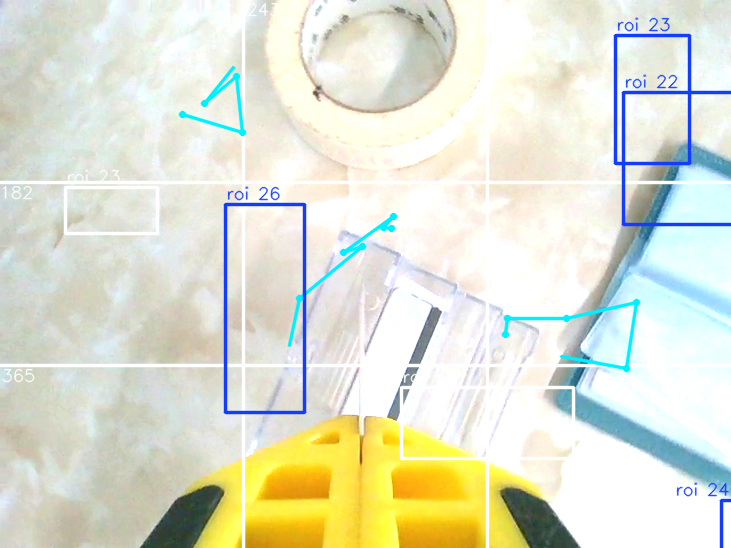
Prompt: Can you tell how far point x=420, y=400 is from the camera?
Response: 246 millimetres

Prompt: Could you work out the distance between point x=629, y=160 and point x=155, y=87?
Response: 282 millimetres

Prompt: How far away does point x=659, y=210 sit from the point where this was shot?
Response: 235 millimetres

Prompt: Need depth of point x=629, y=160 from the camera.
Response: 248 millimetres

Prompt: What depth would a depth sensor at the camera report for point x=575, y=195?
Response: 249 millimetres

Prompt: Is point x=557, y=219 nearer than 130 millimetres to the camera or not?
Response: no

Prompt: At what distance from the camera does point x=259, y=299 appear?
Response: 259 millimetres

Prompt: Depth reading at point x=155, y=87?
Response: 274 millimetres

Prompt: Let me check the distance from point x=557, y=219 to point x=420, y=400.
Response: 126 millimetres

